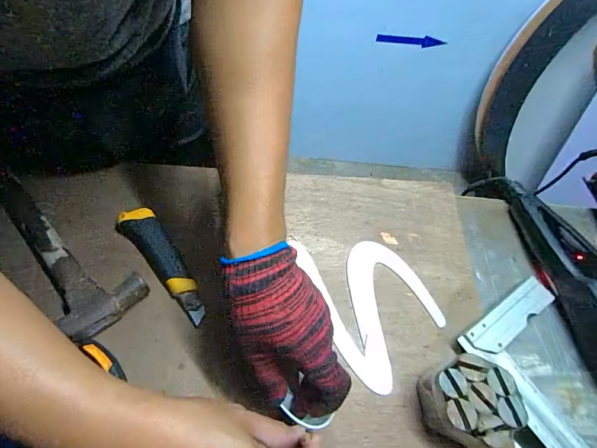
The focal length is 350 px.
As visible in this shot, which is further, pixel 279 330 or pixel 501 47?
pixel 501 47

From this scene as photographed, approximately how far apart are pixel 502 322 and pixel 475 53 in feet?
3.50

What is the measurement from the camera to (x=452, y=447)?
33.9cm

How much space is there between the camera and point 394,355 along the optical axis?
14.67 inches

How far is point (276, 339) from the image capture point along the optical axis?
0.26 metres

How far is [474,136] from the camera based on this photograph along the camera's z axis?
4.246 ft

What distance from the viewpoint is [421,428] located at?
0.34 meters

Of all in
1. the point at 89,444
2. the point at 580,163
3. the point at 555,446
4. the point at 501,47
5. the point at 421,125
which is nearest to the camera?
the point at 89,444

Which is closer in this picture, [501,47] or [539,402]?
[539,402]

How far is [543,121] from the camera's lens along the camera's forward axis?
3.621 ft

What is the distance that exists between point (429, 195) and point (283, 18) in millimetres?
311

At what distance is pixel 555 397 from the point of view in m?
0.39

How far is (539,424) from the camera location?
1.149 feet

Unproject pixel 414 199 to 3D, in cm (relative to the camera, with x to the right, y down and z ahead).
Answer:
(15.3, -3.2, 48.7)

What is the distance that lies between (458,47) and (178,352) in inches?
50.10

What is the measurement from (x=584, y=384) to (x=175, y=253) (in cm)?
47.1

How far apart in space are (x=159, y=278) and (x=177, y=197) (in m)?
0.12

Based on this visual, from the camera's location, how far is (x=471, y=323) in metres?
0.39

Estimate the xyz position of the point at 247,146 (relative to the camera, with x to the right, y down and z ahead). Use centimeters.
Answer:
(-4.3, -6.3, 28.4)

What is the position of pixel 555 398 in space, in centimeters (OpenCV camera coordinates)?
(26.8, 18.5, 38.5)

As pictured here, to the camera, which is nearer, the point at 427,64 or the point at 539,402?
the point at 539,402

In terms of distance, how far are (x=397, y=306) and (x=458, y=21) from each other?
117.5 cm

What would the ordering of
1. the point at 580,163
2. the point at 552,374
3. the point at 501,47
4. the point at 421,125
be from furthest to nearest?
the point at 421,125, the point at 501,47, the point at 580,163, the point at 552,374
